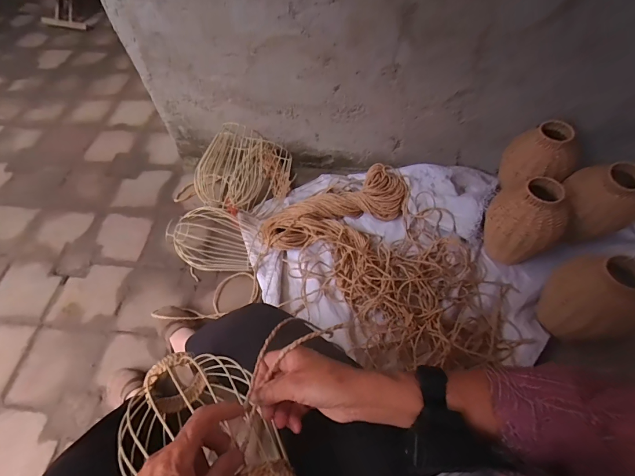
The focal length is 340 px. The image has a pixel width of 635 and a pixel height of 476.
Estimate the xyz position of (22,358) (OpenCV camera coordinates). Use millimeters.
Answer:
(-794, 326, 924)

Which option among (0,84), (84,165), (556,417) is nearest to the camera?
(556,417)

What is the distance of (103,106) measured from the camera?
5.088 ft

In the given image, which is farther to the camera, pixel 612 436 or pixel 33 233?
pixel 33 233

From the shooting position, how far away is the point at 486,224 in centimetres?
99.9

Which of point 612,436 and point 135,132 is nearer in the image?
point 612,436

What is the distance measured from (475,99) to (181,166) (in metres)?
1.04

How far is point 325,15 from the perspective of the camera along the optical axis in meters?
0.82

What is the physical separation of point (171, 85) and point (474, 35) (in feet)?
2.76

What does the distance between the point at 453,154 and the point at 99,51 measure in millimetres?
1920

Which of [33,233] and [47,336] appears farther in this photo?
[33,233]

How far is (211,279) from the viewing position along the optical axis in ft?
3.38

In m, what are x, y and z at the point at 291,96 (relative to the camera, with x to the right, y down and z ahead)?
(-0.077, -0.420, 1.021)

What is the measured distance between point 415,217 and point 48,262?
46.38 inches

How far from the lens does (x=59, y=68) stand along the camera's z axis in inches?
71.08

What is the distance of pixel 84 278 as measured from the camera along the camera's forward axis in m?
1.05

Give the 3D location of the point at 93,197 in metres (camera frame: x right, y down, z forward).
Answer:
(-0.805, -0.145, 1.233)

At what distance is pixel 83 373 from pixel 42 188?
0.79 metres

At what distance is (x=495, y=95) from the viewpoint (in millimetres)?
998

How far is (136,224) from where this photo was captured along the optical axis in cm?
116.0

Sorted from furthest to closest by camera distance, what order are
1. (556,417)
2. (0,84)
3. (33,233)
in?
(0,84) > (33,233) > (556,417)

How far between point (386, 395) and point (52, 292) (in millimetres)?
1108

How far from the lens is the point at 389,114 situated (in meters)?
1.05
